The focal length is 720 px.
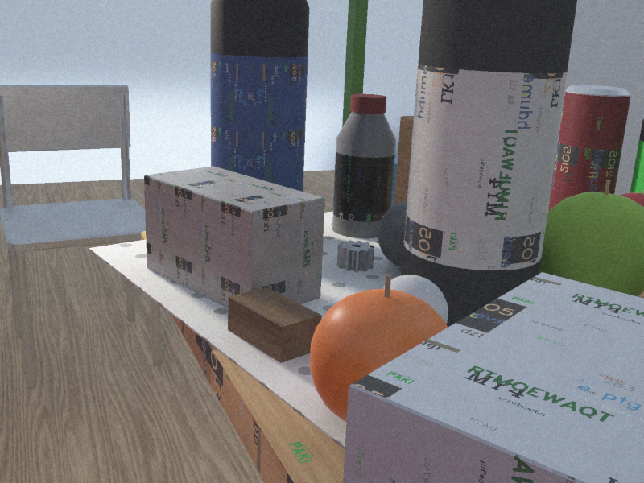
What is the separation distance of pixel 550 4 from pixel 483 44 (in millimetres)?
41

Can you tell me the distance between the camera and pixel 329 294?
488mm

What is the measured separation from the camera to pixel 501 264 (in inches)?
16.79

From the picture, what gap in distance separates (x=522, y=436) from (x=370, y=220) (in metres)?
0.40

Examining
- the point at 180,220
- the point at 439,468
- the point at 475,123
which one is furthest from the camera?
the point at 180,220

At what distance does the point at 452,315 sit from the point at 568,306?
0.404 feet

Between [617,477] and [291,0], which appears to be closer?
[617,477]

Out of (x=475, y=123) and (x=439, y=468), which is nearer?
(x=439, y=468)

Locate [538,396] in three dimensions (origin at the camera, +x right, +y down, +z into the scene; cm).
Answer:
(7.3, 5.2, 24.1)

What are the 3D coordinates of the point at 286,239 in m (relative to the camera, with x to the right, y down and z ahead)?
(-0.022, -0.001, 0.445)

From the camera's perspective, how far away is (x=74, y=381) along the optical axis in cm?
219.4

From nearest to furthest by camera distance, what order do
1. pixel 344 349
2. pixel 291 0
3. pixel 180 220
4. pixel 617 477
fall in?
pixel 617 477
pixel 344 349
pixel 180 220
pixel 291 0

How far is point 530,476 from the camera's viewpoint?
8.11 inches

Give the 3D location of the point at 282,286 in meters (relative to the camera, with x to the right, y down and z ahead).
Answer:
(-0.025, 0.028, 0.452)

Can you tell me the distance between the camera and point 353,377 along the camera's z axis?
300 mm

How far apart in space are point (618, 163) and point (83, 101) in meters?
2.05

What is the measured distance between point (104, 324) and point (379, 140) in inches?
86.63

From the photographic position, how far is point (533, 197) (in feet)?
1.38

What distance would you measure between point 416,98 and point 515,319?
18.2cm

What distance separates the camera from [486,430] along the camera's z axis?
0.22m

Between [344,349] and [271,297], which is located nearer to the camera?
[344,349]

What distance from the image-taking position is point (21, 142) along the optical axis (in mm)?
2296

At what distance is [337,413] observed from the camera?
316 millimetres
